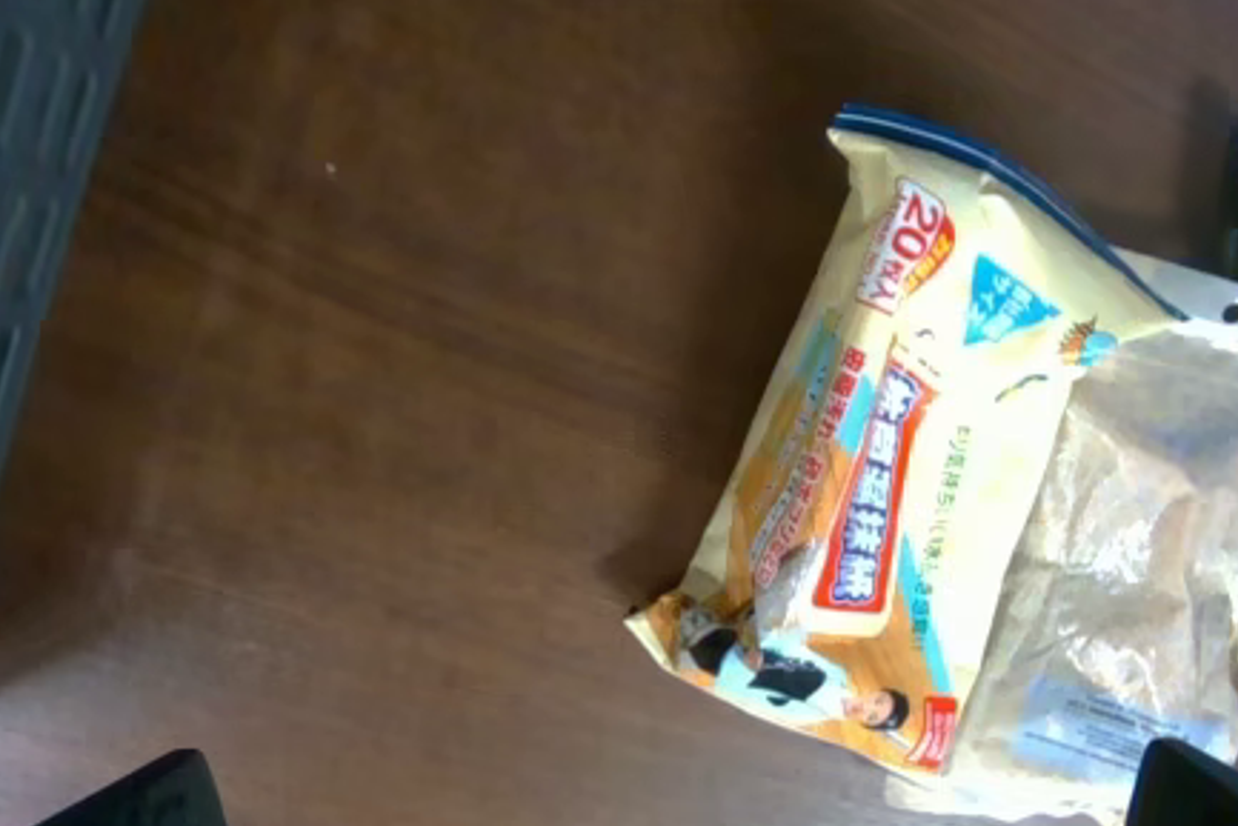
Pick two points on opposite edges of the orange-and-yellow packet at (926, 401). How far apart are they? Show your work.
Physical size ≈ 19.4 cm
Edge pixels: (789, 728), (1023, 173)
Apparent size = sqrt((1023 - 789)^2 + (728 - 173)^2) = 602 px
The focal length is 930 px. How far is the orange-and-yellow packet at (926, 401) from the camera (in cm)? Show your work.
Depth = focal length * physical size / apparent size = 930 * 19.4 / 602 = 30.0 cm
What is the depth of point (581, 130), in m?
0.316
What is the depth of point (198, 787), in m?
0.092
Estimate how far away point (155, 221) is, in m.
0.298
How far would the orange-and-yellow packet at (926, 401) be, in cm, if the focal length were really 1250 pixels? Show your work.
Depth = focal length * physical size / apparent size = 1250 * 19.4 / 602 = 40.3 cm
